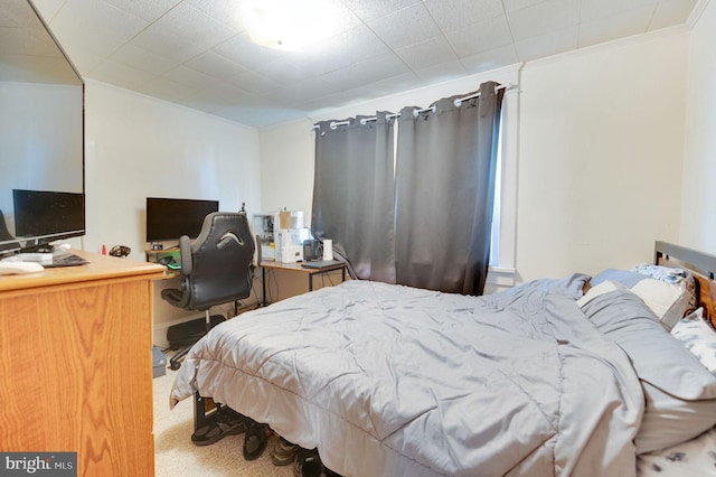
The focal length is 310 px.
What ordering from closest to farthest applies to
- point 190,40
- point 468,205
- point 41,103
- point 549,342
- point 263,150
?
point 41,103
point 549,342
point 190,40
point 468,205
point 263,150

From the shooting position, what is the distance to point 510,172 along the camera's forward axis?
2.55 m

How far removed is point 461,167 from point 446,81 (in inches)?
31.6

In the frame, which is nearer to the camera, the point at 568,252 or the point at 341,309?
the point at 341,309

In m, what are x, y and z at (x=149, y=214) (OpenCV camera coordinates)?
(-2.00, -0.23, 3.00)

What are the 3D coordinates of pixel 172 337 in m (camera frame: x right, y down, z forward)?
(-1.82, 0.98, 3.09)

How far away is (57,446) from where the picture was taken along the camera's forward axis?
0.60 metres

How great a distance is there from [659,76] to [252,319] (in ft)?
9.71

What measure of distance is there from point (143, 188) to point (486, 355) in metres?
3.32

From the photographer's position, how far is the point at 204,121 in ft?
11.6

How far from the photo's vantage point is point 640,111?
211 cm

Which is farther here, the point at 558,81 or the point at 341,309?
the point at 558,81

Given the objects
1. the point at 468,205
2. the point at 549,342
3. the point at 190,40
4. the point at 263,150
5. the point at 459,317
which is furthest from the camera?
the point at 263,150

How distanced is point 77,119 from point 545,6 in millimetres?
2378

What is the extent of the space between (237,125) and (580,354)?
403 centimetres

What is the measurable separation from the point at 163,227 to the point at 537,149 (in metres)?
3.43

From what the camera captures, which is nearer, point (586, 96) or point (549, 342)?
point (549, 342)

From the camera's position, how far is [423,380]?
1101mm

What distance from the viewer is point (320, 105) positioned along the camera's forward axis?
10.9 ft

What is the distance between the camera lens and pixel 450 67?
251 cm

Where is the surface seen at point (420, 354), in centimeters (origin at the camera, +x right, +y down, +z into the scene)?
(26, 48, 129)

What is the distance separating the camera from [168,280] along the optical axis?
127 inches

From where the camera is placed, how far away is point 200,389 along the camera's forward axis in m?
1.56
